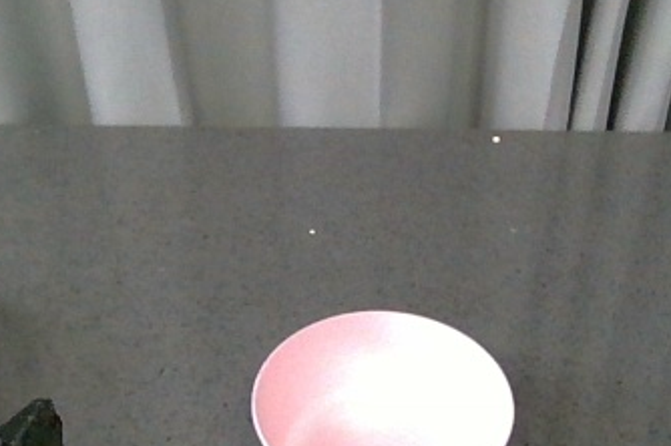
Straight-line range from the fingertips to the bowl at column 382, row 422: 33.2 cm.
